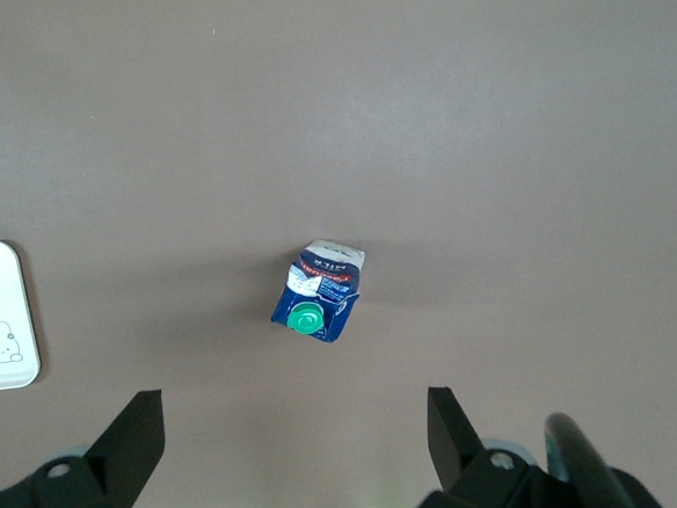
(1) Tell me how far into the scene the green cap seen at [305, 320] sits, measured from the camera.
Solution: 43.4 cm
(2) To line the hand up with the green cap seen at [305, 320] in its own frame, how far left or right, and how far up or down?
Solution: left by 0.6 cm, down by 5.6 cm
